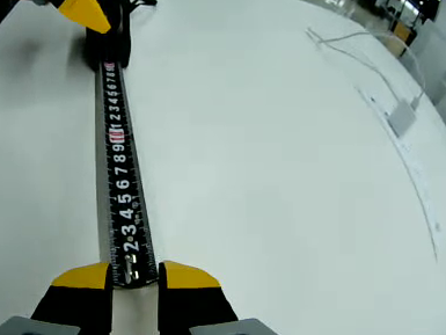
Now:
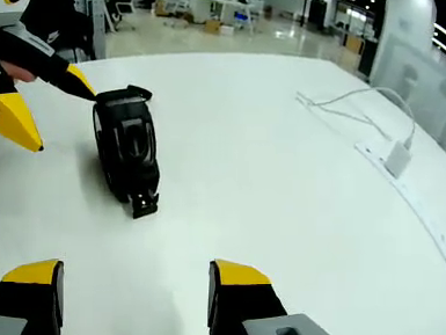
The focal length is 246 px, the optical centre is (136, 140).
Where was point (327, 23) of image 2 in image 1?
[379, 3]
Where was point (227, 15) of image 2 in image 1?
out of view
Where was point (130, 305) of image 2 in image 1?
[72, 152]
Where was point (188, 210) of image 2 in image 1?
[154, 88]
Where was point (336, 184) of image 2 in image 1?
[323, 112]
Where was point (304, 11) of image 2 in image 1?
out of view
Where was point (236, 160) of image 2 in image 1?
[219, 61]
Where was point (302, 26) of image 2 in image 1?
out of view
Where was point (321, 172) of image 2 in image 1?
[309, 96]
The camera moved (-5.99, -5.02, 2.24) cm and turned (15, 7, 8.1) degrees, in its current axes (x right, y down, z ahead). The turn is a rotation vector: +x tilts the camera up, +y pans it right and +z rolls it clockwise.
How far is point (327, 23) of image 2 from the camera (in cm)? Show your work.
Same point in image 1: (379, 3)
Lens distortion: too large to triangulate
Depth by eye ≈ 390.6 cm
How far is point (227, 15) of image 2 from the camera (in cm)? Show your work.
Same point in image 1: out of view, so can't triangulate
Depth by eye ≈ 372.8 cm
